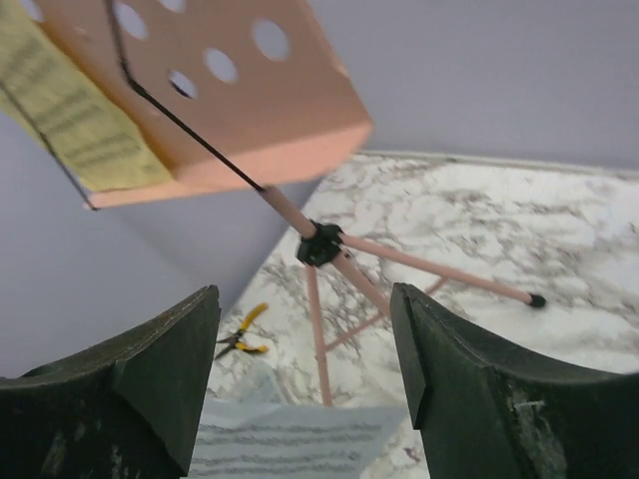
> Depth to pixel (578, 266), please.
I'd estimate 53.6 cm.
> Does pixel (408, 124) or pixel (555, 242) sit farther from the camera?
Pixel (408, 124) is further away.
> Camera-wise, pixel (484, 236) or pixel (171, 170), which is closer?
Pixel (171, 170) is nearer.
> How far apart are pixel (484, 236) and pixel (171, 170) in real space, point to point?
51.1 cm or so.
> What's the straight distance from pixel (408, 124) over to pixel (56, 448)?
81.8 cm or so.
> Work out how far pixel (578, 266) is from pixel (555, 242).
Straight line: 5.1 cm.
